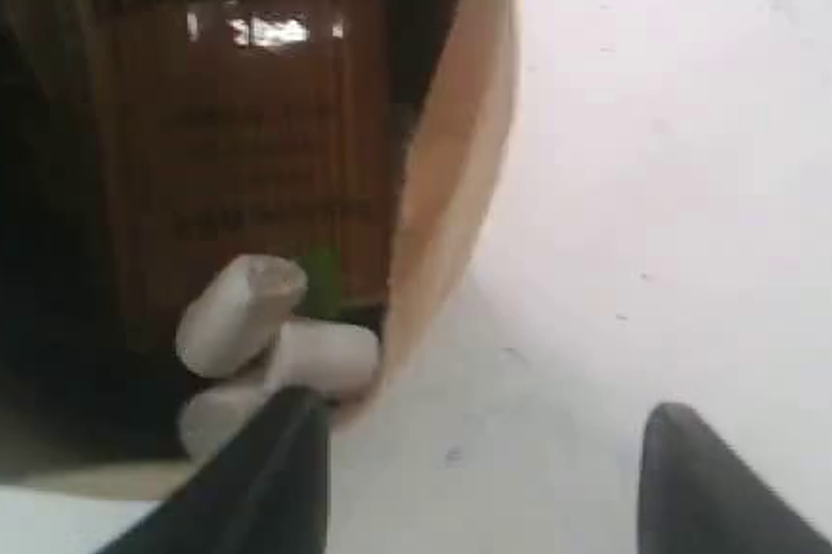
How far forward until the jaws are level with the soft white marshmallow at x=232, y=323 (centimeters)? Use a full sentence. Depth-wise, along the approach, the soft white marshmallow at x=232, y=323 lies in front of the fingers by 12.3 cm.
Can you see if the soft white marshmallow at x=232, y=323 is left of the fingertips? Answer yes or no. Yes
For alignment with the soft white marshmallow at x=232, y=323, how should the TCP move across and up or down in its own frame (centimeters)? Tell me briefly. It's 6.6 cm left and 4.2 cm down.
